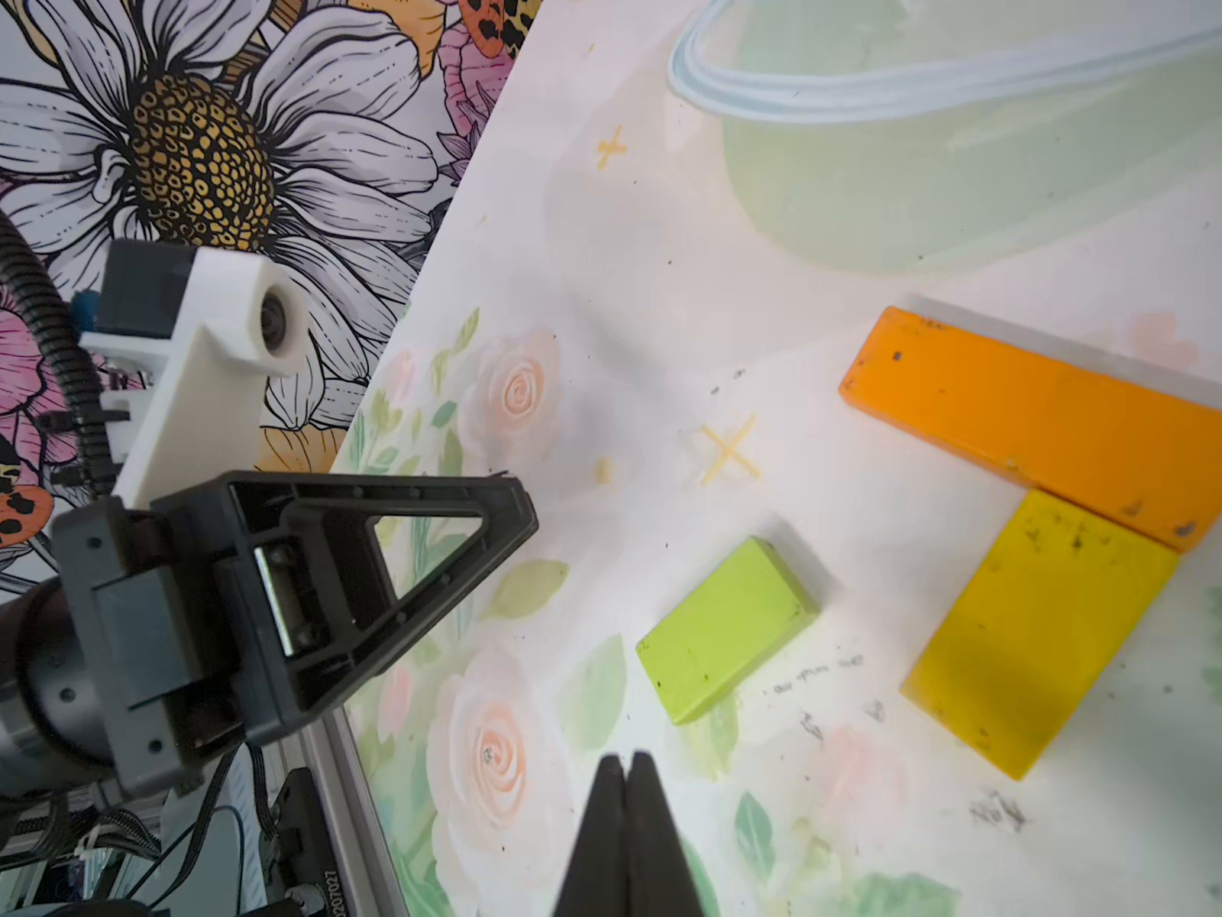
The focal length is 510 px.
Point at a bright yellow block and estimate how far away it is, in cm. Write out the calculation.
Pixel: (1061, 590)
Opposite edges: (957, 735), (1109, 521)
Span in pixels = sqrt((1109 - 957)^2 + (735 - 521)^2) = 262 px
Real span: about 5.9 cm
Depth = focal length * real span / span in pixels = 510 * 5.9 / 262 = 11.5 cm
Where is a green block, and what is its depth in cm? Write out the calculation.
Pixel: (751, 606)
Opposite edges: (654, 686), (790, 571)
Span in pixels = sqrt((790 - 654)^2 + (686 - 571)^2) = 178 px
Real span: about 6.3 cm
Depth = focal length * real span / span in pixels = 510 * 6.3 / 178 = 18.1 cm
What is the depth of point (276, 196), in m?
0.361
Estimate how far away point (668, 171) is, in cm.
24.3
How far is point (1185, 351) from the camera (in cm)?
12.4
